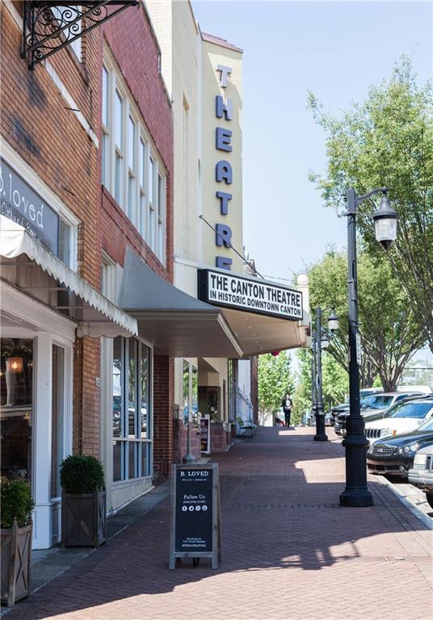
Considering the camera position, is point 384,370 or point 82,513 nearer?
point 82,513

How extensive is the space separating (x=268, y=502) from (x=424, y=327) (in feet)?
64.3

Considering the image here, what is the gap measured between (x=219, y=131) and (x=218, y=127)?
245 millimetres

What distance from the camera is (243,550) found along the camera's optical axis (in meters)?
10.3

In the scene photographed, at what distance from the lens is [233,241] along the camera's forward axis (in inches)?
1346

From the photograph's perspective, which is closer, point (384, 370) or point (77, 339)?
point (77, 339)

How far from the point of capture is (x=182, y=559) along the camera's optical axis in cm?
975

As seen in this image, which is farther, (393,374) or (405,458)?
(393,374)

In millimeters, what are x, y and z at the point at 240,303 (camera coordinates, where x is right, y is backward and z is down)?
(615, -22875, -177)

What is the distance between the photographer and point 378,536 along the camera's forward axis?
11.3 metres

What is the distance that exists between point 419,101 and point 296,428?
31.8m

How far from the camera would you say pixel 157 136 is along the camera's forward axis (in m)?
18.8

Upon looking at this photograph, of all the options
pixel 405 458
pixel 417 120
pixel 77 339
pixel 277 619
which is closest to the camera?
pixel 277 619

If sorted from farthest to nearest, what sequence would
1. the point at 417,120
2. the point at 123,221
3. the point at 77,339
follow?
1. the point at 417,120
2. the point at 123,221
3. the point at 77,339

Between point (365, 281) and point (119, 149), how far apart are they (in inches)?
1169

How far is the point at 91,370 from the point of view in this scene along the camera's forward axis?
12.2m

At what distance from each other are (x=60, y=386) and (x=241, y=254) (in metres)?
24.0

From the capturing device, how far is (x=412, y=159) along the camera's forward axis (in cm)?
2625

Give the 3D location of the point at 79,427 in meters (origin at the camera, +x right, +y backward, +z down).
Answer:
(-1.79, -11.59, 1.54)

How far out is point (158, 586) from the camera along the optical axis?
8.42 meters

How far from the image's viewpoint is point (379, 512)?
13.7 meters

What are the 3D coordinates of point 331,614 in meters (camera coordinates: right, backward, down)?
(0.94, -7.23, 2.48)

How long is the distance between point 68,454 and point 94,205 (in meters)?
3.54
